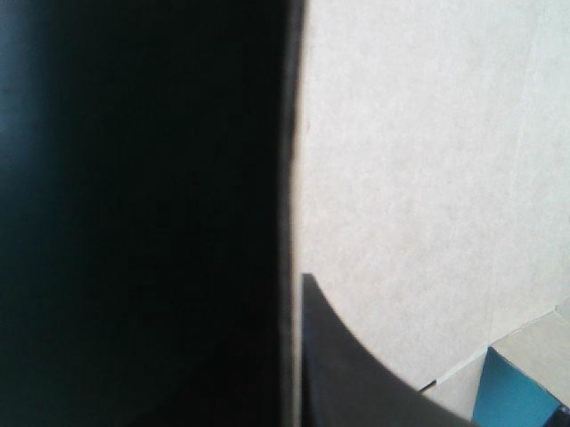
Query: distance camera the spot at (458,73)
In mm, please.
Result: about 215 millimeters
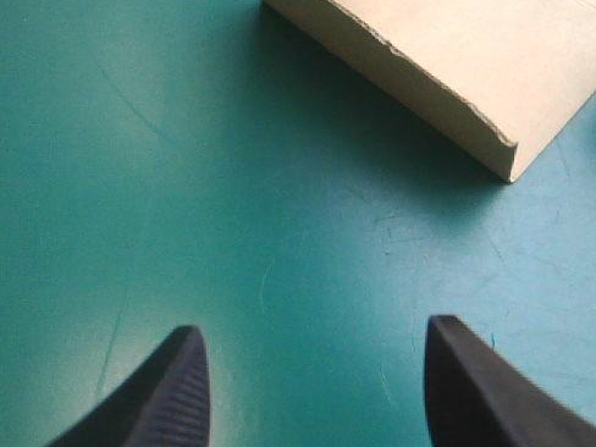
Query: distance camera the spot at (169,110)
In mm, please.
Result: about 344 millimeters
